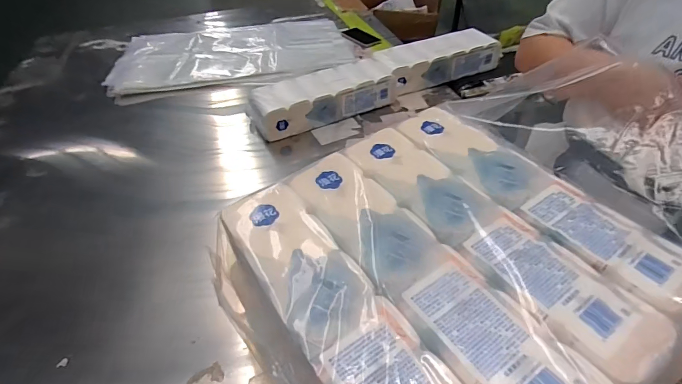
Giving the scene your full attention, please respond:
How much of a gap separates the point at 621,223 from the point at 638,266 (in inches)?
2.35

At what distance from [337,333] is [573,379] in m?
0.192

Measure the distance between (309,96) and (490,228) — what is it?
0.641 metres

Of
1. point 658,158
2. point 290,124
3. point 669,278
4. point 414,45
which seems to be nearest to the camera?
point 669,278

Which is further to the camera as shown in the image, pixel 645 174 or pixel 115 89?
pixel 115 89

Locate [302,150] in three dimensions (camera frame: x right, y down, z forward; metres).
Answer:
(-0.105, -0.113, 1.012)

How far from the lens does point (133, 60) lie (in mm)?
1218

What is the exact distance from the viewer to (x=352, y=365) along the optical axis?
0.315m

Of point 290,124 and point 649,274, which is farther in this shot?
point 290,124

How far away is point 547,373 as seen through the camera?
0.300 m

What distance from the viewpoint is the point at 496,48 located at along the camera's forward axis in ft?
3.644

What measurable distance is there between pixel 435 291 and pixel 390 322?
5.5 centimetres

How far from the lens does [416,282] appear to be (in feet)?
1.208

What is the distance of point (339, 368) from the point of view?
31.4 centimetres

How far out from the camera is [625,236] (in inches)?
15.69

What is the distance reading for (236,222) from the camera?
426 mm

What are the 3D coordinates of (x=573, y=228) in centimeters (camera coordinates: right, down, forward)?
(25.2, 3.9, 40.8)

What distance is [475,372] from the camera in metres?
0.306

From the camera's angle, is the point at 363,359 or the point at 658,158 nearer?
the point at 363,359

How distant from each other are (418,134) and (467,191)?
0.410 ft

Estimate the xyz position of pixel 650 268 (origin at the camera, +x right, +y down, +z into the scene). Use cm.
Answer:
(30.2, 7.5, 36.8)

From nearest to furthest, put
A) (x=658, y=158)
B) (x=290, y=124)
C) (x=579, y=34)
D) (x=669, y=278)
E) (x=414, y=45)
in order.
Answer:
(x=669, y=278), (x=658, y=158), (x=579, y=34), (x=290, y=124), (x=414, y=45)

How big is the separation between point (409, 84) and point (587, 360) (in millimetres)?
867
